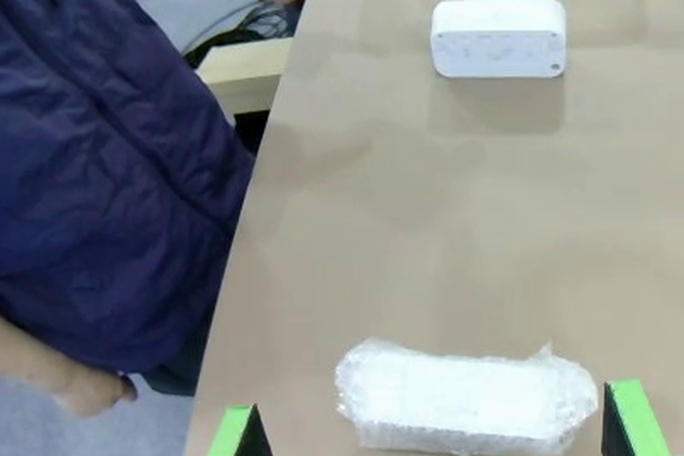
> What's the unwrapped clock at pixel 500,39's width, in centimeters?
8.0 cm
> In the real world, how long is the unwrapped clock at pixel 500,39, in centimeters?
13.4 cm
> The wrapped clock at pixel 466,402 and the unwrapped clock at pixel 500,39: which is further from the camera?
The unwrapped clock
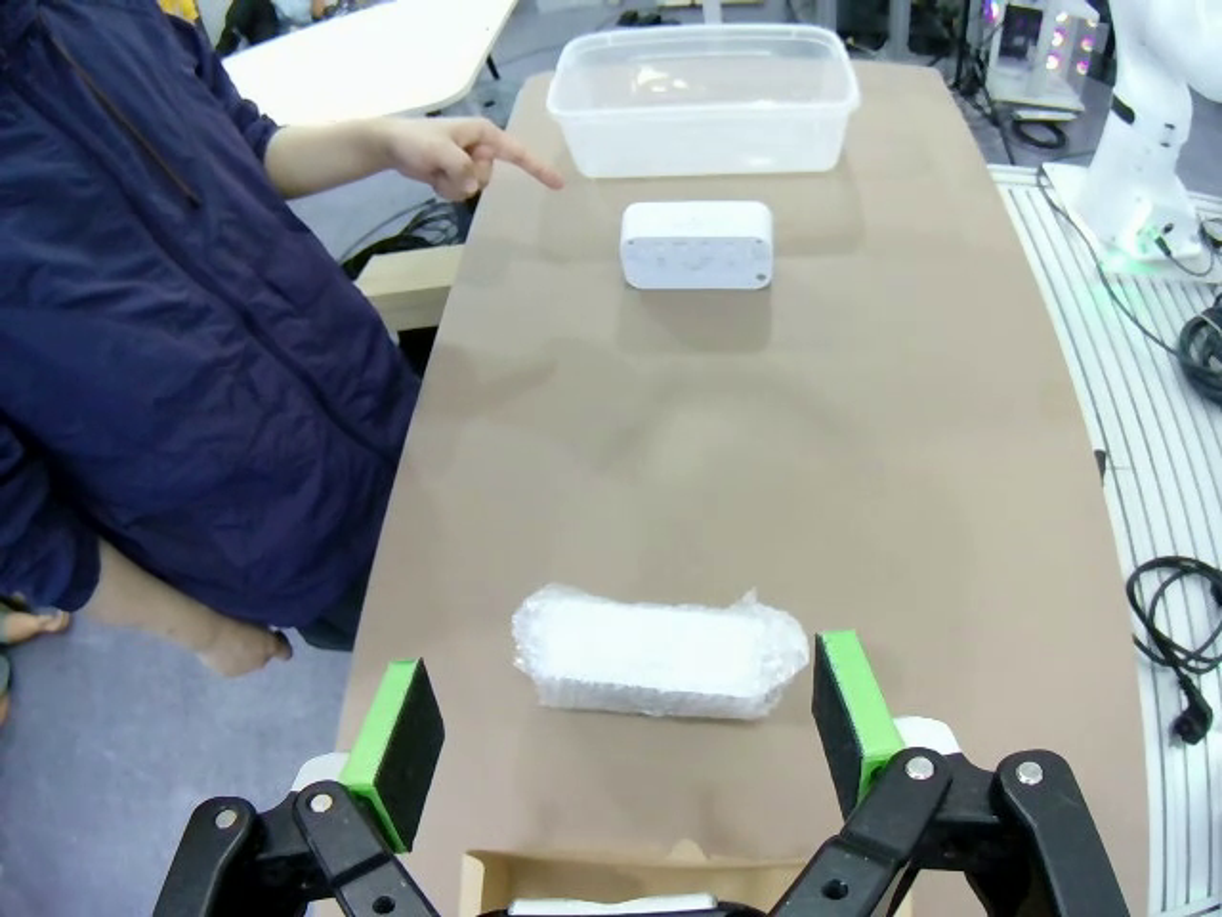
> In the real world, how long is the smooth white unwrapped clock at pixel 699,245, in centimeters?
13.4 cm
